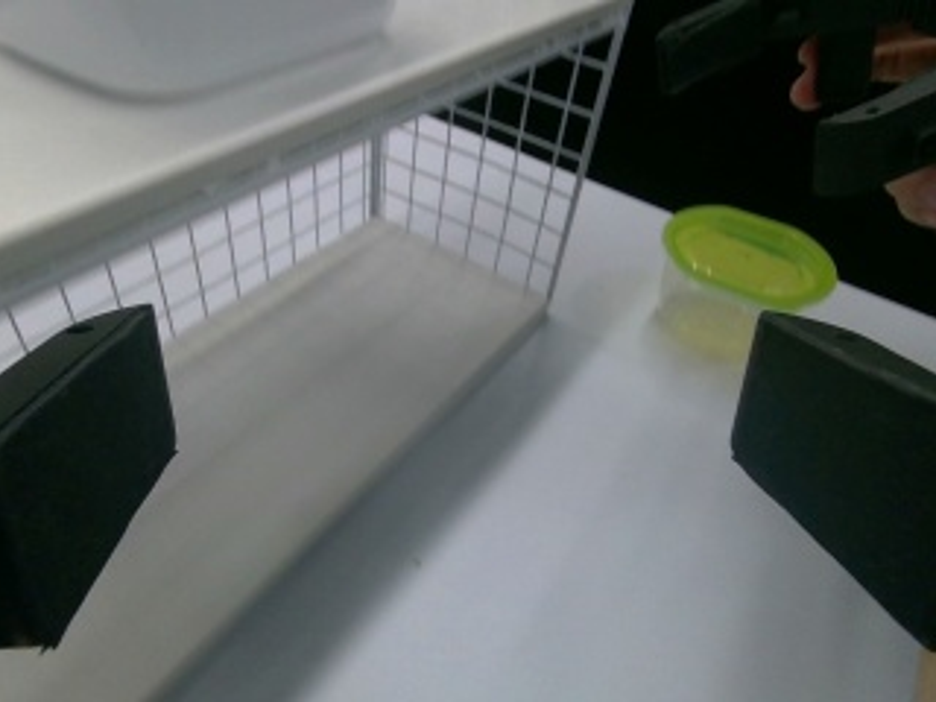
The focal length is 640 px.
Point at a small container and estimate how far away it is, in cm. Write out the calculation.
Position in the image: (747, 267)
Edge pixels: (716, 355), (763, 217)
Span in pixels = √((763 - 716)² + (355 - 217)²) = 146 px
True span ≈ 9.7 cm
Depth = focal length × true span / span in pixels = 640 × 9.7 / 146 = 42.5 cm
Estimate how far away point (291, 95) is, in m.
0.18
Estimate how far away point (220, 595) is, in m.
0.26
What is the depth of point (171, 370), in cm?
35.4
